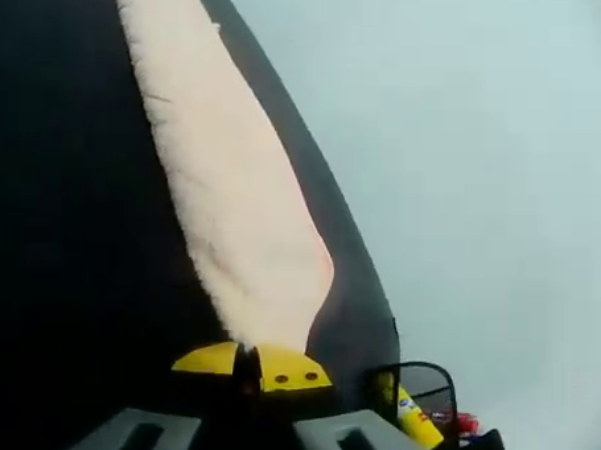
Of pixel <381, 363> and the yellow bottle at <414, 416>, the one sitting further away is pixel <381, 363>.
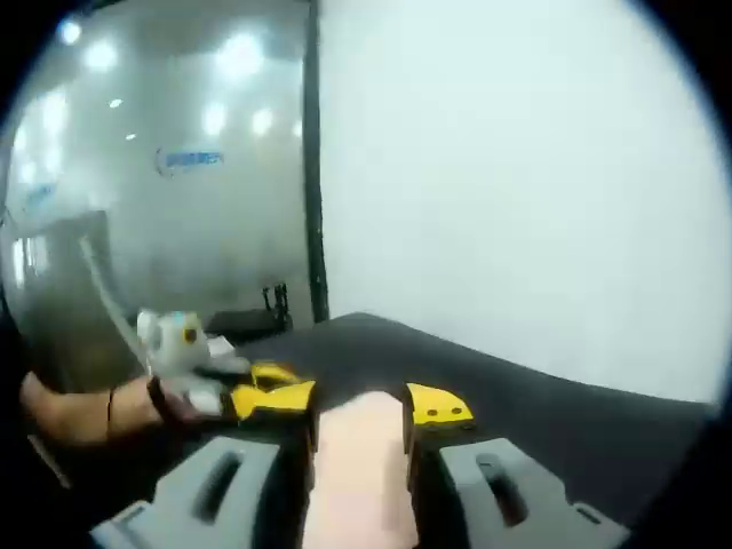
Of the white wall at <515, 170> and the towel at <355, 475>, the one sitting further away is the white wall.
